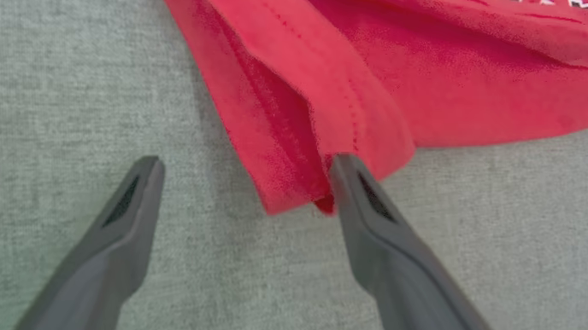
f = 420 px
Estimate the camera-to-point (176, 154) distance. 10.9 centimeters
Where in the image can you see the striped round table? I can't see the striped round table here.
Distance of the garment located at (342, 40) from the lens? 11.9 centimeters
